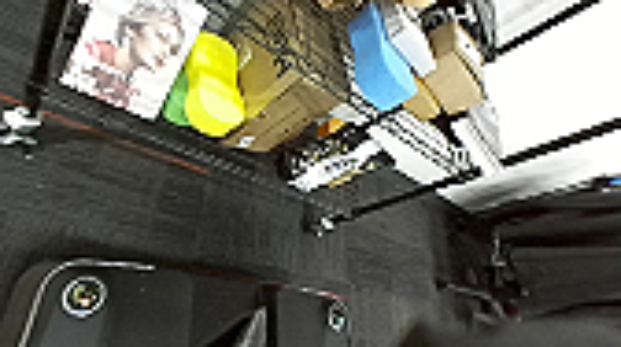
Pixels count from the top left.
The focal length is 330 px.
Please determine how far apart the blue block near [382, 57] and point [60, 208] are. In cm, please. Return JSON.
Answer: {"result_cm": 75.8}
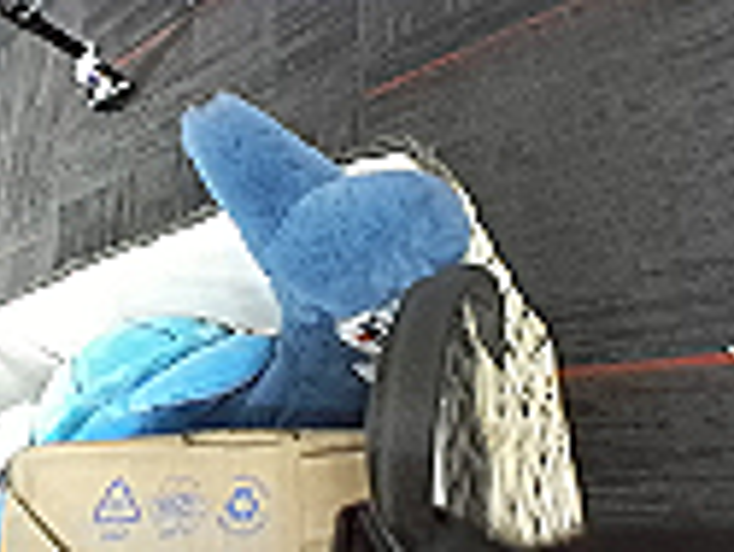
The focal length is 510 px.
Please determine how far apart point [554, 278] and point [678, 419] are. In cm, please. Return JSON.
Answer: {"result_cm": 13.0}
